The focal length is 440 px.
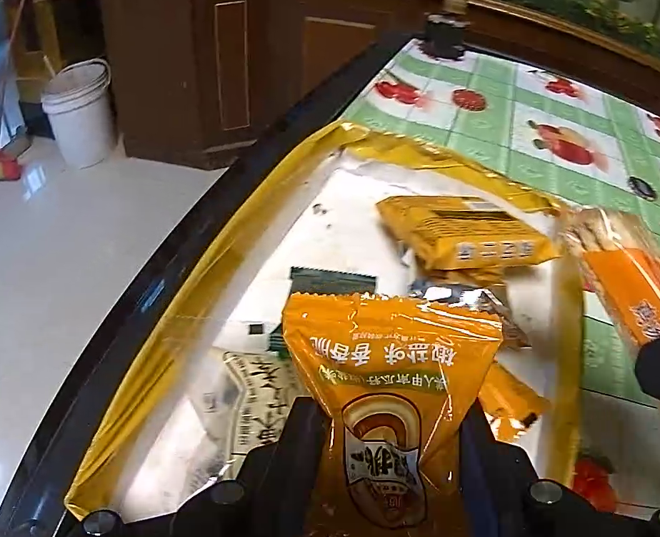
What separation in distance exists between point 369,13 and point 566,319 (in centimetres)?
124.3

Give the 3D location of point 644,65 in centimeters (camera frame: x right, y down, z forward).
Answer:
(90.4, -63.0, 95.9)

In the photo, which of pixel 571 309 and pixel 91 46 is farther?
pixel 91 46

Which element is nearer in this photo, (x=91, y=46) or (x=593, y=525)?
(x=593, y=525)

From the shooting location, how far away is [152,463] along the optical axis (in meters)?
0.18

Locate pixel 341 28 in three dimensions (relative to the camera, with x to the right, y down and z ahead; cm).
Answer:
(1.5, -75.0, 123.8)

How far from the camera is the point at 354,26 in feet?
3.99

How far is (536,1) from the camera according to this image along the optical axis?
40.43 inches

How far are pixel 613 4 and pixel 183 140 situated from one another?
1.53 meters

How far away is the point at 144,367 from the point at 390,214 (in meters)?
0.17

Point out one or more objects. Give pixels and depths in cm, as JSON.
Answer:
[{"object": "yellow packet", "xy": [468, 241], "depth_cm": 22.2}, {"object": "orange cake packet", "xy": [389, 390], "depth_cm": 11.1}, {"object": "yellow-rimmed tray", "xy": [178, 340], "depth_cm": 19.6}, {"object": "dark jar", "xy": [441, 33], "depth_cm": 54.6}, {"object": "white bucket", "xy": [78, 112], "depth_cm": 147.4}]

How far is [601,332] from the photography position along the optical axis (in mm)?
248

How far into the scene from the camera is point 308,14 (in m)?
1.24

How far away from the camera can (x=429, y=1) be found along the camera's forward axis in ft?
3.58

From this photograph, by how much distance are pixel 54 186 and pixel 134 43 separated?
68.9 cm

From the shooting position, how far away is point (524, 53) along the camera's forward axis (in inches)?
43.26

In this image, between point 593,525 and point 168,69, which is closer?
point 593,525

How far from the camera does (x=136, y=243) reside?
1.36 meters
